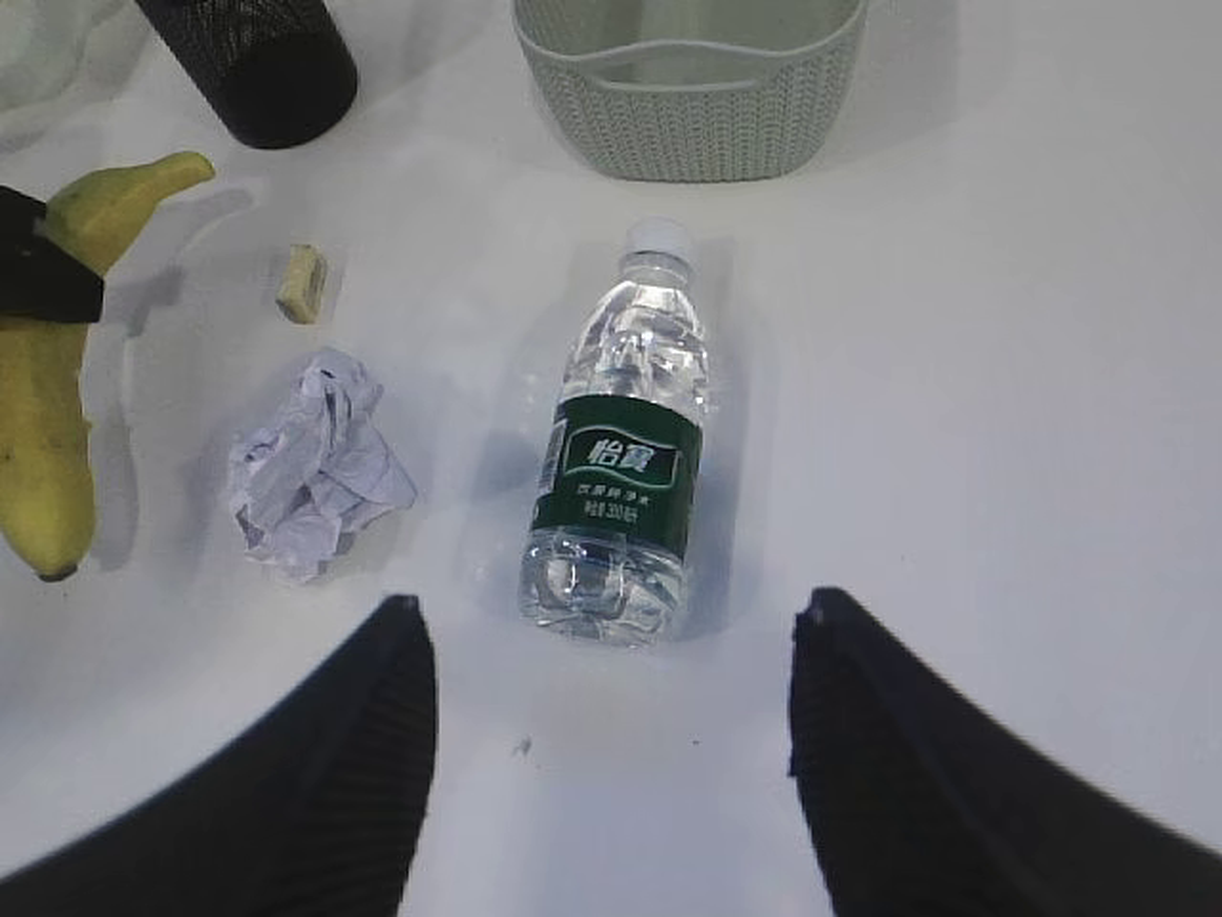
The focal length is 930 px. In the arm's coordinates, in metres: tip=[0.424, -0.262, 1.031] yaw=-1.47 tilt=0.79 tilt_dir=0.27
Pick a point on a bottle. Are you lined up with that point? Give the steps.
Bottle: pixel (617, 482)
Where the gripper would land, going straight down: (705, 717)
Error right in the image ≈ -0.025 m
Error up in the image ≈ 0.078 m
Image right, in the arm's axes = (cos(yaw), sin(yaw)) = (cos(-1.47), sin(-1.47)) = (0.101, -0.995)
Image up, in the arm's axes = (-sin(yaw), cos(yaw)) = (0.995, 0.101)
Move = error right × image right + error up × image up = -0.025 × (0.101, -0.995) + 0.078 × (0.995, 0.101) = (0.075, 0.033) m
Goal = tip + move = (0.424, -0.262) + (0.075, 0.033) = (0.499, -0.229) m
Length of the move = √(0.075² + 0.033²) = 0.082 m
Lined up (within 0.02 m)? 0.082 ≥ 0.02, so no
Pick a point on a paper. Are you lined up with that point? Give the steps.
Paper: pixel (316, 472)
Where the gripper would land, going straight down: (705, 717)
Error right in the image ≈ -0.149 m
Error up in the image ≈ 0.094 m
Image right, in the arm's axes = (cos(yaw), sin(yaw)) = (cos(-1.47), sin(-1.47)) = (0.101, -0.995)
Image up, in the arm's axes = (-sin(yaw), cos(yaw)) = (0.995, 0.101)
Move = error right × image right + error up × image up = -0.149 × (0.101, -0.995) + 0.094 × (0.995, 0.101) = (0.078, 0.158) m
Goal = tip + move = (0.424, -0.262) + (0.078, 0.158) = (0.502, -0.104) m
Length of the move = √(0.078² + 0.158²) = 0.176 m
Lined up (within 0.02 m)? 0.176 ≥ 0.02, so no
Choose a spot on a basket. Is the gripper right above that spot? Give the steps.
Basket: pixel (669, 90)
Where the gripper would land, going straight down: (705, 717)
Error right in the image ≈ -0.002 m
Error up in the image ≈ 0.242 m
Image right, in the arm's axes = (cos(yaw), sin(yaw)) = (cos(-1.47), sin(-1.47)) = (0.101, -0.995)
Image up, in the arm's axes = (-sin(yaw), cos(yaw)) = (0.995, 0.101)
Move = error right × image right + error up × image up = -0.002 × (0.101, -0.995) + 0.242 × (0.995, 0.101) = (0.241, 0.026) m
Goal = tip + move = (0.424, -0.262) + (0.241, 0.026) = (0.665, -0.236) m
Length of the move = √(0.241² + 0.026²) = 0.242 m
Lined up (within 0.02 m)? 0.242 ≥ 0.02, so no
